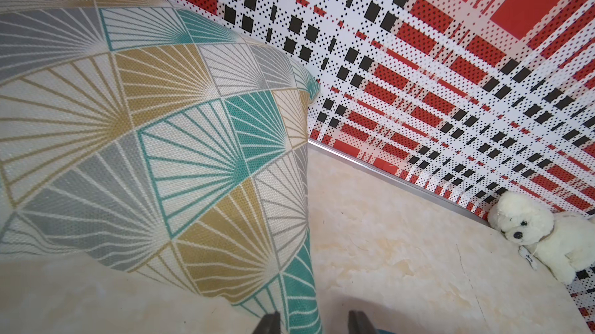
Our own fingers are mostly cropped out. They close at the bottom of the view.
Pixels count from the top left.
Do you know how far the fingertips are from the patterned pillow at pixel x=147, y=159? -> 14.6 centimeters
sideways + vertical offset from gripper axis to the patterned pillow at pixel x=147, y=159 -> 11.2 centimeters to the left / 4.0 centimeters up
